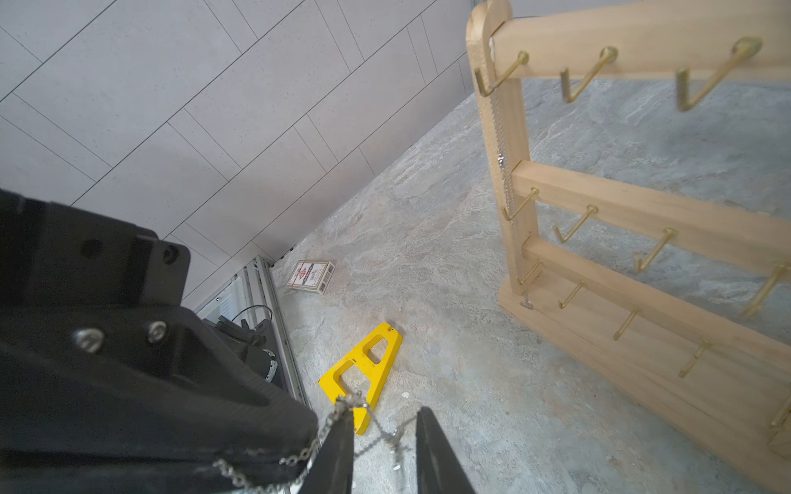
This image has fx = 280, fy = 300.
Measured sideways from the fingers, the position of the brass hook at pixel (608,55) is 0.094 meters to the right.
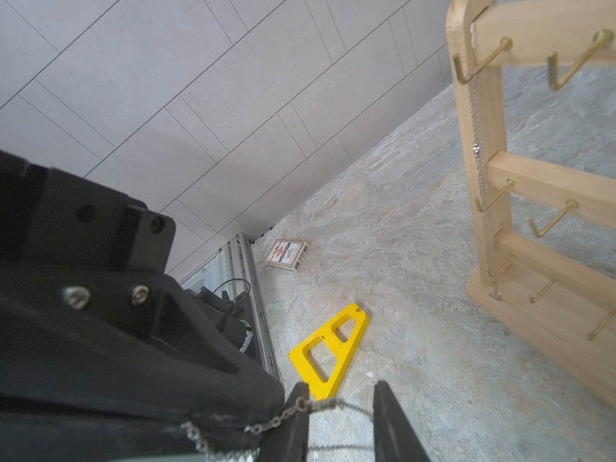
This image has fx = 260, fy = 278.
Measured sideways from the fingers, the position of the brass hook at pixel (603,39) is 0.101 meters to the right.
